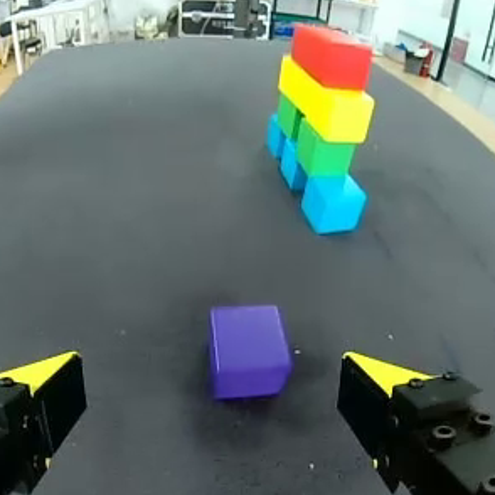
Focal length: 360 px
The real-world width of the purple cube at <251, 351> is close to thirty-two millimetres.
